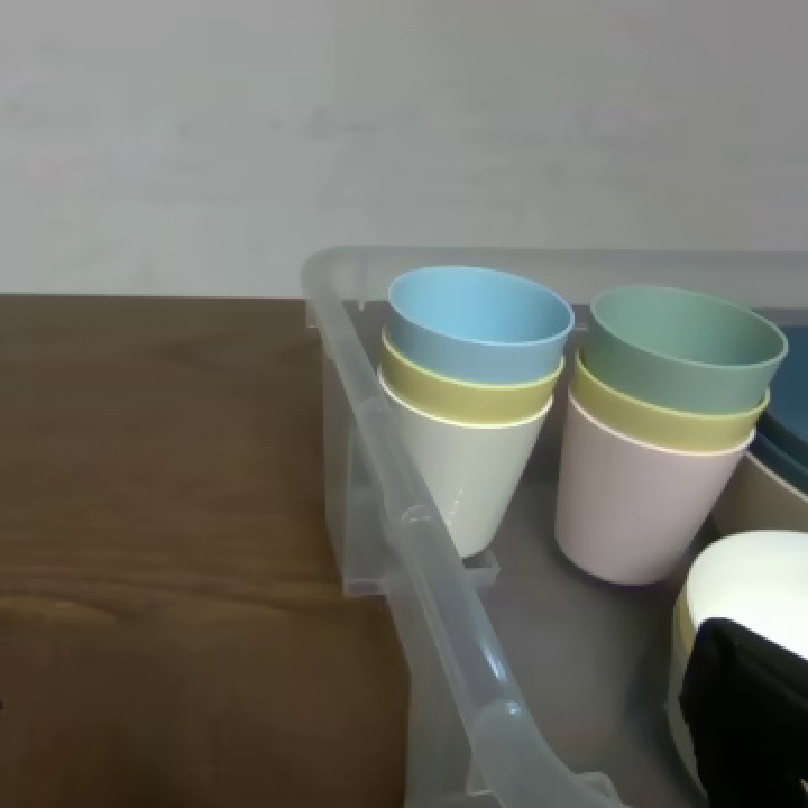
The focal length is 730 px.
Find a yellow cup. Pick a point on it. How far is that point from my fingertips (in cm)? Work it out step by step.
Where the fingertips would meet: at (316, 663), depth ≈ 9.5 cm
Yellow cup: at (681, 429), depth ≈ 27.6 cm
Ahead = object depth − fingertip depth = 27.6 − 9.5 = 18.1 cm
Right of the fingertips ≈ 13.7 cm
Down from the fingertips ≈ -2.5 cm
Total distance = √(ahead² + right² + down²) = √(18.1² + 13.7² + (-2.5)²) = 22.8 cm
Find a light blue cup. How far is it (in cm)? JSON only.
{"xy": [476, 301], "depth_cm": 32.6}
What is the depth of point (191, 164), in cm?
55.3
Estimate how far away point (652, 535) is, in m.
0.310
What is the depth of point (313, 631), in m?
0.316
